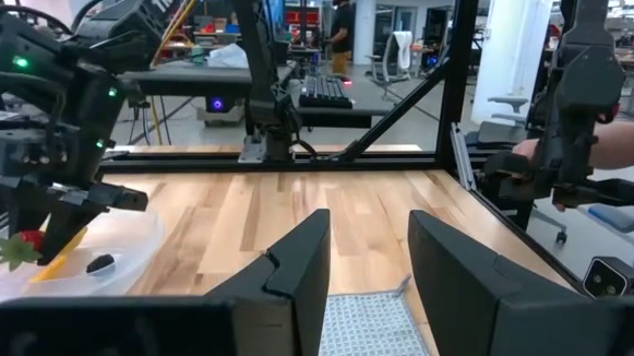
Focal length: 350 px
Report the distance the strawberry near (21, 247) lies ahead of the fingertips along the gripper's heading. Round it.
Around 0.20 metres
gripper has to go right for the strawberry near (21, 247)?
Nope
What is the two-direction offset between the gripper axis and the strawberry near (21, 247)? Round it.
Left 0.33 metres / down 0.14 metres
